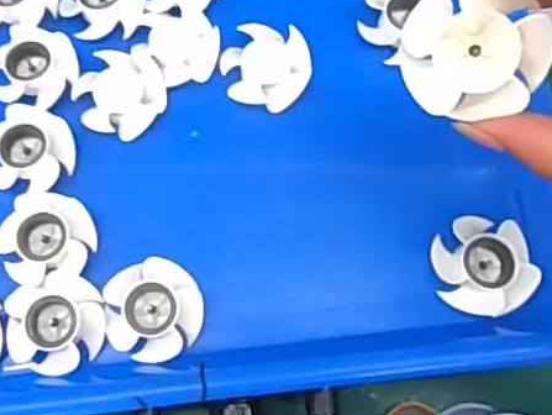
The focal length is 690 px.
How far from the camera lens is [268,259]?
333 mm

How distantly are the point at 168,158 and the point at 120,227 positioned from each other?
0.043m

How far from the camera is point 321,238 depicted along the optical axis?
0.338 meters

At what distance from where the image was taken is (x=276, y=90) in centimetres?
34.5

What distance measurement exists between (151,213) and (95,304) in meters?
0.053

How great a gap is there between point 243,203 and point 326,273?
0.052 meters

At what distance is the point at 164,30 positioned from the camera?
1.128 feet

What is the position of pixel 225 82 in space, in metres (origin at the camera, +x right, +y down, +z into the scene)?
(-0.026, -0.064, 0.349)

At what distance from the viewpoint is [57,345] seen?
0.983ft

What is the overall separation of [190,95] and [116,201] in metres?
0.066

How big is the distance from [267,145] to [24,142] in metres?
0.120

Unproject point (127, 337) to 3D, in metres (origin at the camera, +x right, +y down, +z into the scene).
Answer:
(-0.065, 0.057, 0.300)

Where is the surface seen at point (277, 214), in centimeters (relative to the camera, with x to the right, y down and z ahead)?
(0.0, 0.3, 34.0)

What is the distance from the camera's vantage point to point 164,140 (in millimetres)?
343

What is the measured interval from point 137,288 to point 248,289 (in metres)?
0.054

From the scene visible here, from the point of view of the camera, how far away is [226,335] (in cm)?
31.9

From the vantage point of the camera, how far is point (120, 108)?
333 millimetres

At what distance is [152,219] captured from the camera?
33.4 centimetres
